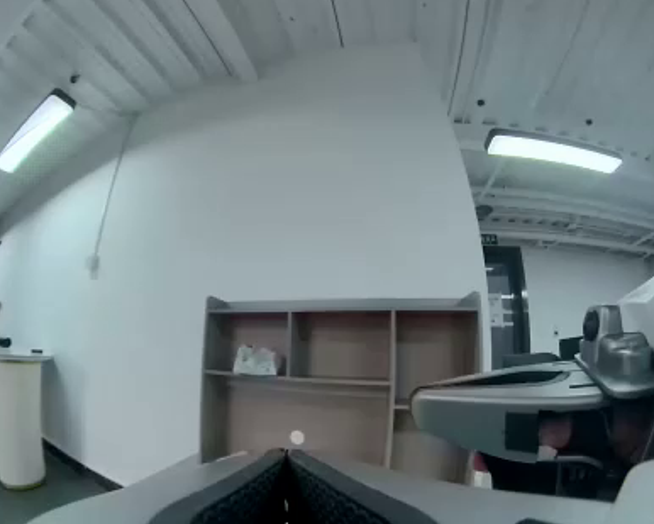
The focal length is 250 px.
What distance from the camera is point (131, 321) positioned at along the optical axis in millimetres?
1021

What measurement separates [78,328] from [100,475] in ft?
2.961

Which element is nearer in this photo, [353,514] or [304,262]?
[353,514]

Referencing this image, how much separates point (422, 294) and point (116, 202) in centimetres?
181.1

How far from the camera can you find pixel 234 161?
1.231m

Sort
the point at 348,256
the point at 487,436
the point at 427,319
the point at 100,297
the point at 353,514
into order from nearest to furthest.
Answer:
the point at 353,514 < the point at 487,436 < the point at 427,319 < the point at 348,256 < the point at 100,297

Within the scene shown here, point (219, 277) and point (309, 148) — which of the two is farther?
point (309, 148)

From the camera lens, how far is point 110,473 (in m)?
0.729

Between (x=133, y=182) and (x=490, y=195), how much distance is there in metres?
3.368

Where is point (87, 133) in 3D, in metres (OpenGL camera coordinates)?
(-1.993, 1.284, -1.633)

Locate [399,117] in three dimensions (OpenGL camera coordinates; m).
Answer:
(0.342, 0.674, -1.173)

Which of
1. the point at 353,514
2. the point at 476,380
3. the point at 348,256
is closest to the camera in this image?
the point at 353,514

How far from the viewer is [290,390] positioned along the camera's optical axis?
0.803m

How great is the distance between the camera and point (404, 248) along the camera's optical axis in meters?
0.941

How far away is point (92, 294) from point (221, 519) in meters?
1.740

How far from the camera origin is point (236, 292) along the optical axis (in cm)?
97.8

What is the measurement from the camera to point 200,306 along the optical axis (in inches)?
38.70

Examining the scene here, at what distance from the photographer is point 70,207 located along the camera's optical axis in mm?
1490

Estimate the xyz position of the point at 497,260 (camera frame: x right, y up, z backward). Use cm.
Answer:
(229.2, 10.7, -327.9)

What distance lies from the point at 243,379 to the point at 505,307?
3465 millimetres

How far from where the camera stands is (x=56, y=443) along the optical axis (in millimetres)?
811

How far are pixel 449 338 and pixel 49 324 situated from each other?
2.378 m

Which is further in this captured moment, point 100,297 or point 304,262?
point 100,297
